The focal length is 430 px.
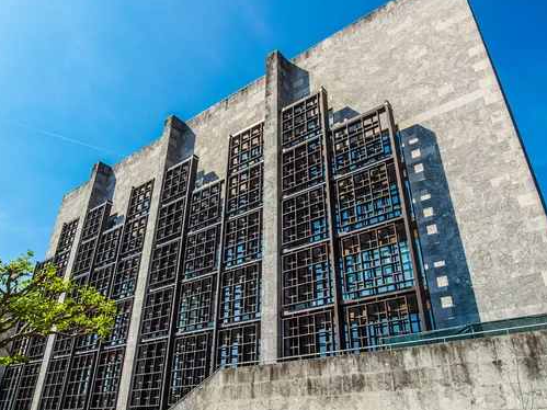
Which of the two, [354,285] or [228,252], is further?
[228,252]

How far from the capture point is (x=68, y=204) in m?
42.5

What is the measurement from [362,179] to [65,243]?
95.3ft

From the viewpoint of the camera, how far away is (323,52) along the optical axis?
26.8 m

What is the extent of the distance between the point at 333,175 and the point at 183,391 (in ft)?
43.9

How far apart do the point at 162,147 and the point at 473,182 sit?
22735 mm

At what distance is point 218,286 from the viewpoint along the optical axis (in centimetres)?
2318

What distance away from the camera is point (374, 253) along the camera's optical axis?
18377mm

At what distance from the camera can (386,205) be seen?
1859cm

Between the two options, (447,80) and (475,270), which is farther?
(447,80)

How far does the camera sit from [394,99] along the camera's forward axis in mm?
22082

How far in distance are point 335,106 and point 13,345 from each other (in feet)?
104

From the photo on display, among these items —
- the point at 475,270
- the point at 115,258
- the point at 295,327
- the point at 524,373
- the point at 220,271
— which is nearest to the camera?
the point at 524,373

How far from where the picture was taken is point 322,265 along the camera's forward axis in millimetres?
19801

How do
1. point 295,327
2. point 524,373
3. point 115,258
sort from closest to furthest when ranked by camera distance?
point 524,373, point 295,327, point 115,258

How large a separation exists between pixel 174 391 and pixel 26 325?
8267mm

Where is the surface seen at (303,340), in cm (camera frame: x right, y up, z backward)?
(131, -599, -1903)

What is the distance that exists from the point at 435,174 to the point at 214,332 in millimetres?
13182

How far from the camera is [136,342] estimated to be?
25391mm

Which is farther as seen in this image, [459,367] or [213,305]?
[213,305]

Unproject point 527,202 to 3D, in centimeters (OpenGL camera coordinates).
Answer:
(954, 11, -1616)

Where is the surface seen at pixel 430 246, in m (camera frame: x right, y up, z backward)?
(6.47, -1.69, -17.77)

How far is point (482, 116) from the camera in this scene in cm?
1867
